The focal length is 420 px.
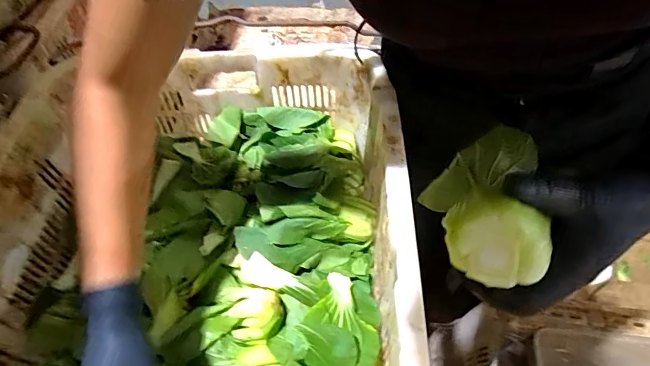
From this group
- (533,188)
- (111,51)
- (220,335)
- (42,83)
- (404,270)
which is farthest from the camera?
(42,83)

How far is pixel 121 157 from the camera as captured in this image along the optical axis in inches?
14.35

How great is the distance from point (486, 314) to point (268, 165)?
0.526 metres

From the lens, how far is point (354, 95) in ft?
2.039

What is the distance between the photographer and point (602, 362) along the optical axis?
0.677 meters

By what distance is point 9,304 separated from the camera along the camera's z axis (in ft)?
1.616

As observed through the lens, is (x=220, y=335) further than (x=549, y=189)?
Yes

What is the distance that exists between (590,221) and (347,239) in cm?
37.8

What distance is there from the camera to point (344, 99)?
636 millimetres

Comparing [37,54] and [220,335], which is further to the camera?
[37,54]

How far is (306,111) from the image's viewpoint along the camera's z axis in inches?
25.12

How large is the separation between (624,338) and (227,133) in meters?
0.741

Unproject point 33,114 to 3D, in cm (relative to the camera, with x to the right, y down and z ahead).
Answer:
(-36.7, -8.7, 52.4)

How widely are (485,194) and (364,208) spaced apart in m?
0.350

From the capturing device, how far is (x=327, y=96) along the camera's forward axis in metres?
0.639

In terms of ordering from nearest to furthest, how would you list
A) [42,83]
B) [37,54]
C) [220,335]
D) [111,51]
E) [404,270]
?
[111,51] < [404,270] < [220,335] < [42,83] < [37,54]

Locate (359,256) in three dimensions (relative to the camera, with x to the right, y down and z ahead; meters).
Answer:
(0.050, 0.105, 0.595)

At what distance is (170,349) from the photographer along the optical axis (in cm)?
46.9

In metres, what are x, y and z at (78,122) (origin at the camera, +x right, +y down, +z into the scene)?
(-0.219, -0.054, 0.369)

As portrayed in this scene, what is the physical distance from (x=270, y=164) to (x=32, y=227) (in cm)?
31.9

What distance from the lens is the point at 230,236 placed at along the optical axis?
554 mm

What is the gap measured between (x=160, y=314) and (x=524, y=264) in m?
0.418

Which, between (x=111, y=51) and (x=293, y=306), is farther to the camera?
(x=293, y=306)
